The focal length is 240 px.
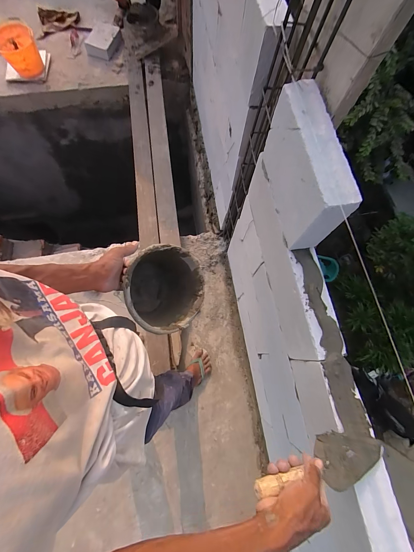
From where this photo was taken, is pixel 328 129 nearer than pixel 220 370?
Yes

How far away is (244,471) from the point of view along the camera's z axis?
1.189 metres

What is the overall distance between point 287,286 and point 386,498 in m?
0.465

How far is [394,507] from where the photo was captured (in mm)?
467

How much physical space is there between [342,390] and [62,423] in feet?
1.780

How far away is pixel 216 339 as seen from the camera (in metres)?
1.375

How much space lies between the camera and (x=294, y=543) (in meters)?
0.322

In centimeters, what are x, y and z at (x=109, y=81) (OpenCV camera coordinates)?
(-83.9, -167.7, 208.6)

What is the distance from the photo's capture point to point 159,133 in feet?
5.585

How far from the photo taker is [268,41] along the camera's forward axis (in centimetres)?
60.7

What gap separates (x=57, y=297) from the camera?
0.381 metres

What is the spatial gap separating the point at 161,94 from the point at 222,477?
2.468 meters

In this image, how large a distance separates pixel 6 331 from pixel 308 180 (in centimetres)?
53.7

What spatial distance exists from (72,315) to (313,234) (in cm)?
50.9

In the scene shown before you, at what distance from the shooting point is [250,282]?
1.106m

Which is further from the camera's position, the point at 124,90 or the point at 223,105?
the point at 124,90

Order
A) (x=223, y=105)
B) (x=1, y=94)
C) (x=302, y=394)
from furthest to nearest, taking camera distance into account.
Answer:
(x=1, y=94), (x=223, y=105), (x=302, y=394)

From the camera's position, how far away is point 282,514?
0.339 metres

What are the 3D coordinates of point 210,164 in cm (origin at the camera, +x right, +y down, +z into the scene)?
(2.4, -75.5, 164.1)

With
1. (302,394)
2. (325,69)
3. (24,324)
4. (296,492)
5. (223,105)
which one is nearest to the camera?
(24,324)

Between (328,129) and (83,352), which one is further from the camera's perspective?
(328,129)

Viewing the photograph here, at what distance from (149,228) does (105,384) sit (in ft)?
4.298

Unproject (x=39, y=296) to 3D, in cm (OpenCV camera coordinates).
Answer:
(-24.7, 3.0, 35.5)
